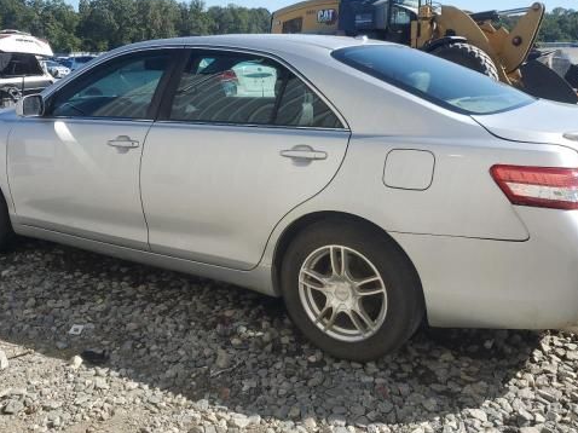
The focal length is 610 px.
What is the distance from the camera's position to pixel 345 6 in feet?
36.3

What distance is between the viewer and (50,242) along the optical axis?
4.80 metres

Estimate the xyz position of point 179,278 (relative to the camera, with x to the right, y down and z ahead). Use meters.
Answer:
(-0.73, 0.42, 4.11)

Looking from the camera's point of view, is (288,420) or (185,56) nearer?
(288,420)

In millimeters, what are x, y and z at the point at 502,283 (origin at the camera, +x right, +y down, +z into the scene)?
(902, 283, 2596)

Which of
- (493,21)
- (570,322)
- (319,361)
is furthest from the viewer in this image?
(493,21)

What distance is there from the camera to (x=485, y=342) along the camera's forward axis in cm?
324

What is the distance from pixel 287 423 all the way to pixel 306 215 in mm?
954

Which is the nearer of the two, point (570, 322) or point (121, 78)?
point (570, 322)

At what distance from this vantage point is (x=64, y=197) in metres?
3.88

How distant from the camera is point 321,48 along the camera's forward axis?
319 centimetres

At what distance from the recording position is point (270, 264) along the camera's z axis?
3.16m

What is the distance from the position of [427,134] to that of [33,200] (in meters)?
2.70

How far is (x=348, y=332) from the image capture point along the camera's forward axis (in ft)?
9.98

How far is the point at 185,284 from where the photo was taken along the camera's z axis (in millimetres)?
4015

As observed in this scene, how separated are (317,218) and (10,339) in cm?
183

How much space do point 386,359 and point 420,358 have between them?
0.18 metres

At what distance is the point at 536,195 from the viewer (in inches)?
97.4

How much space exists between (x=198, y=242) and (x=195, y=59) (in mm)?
1065

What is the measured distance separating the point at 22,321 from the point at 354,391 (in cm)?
200

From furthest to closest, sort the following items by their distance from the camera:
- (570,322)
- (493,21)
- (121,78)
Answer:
(493,21), (121,78), (570,322)

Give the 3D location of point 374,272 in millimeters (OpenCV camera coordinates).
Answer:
(402, 264, 2891)

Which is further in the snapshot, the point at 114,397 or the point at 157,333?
the point at 157,333
